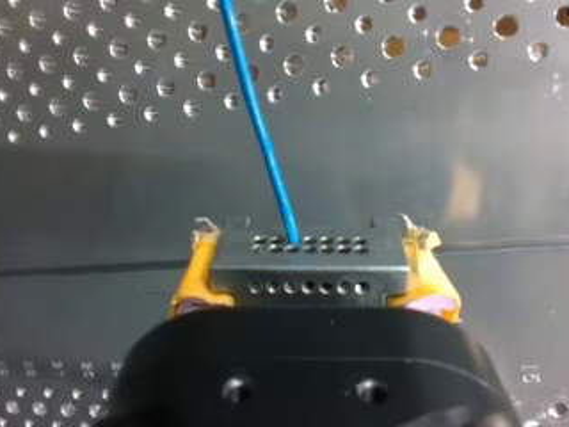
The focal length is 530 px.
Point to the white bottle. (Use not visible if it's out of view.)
not visible
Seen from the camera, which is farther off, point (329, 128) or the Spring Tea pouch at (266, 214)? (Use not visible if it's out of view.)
not visible
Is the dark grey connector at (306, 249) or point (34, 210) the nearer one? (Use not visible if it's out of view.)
dark grey connector at (306, 249)
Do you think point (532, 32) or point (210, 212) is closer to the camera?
point (532, 32)
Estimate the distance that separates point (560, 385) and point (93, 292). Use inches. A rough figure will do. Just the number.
9
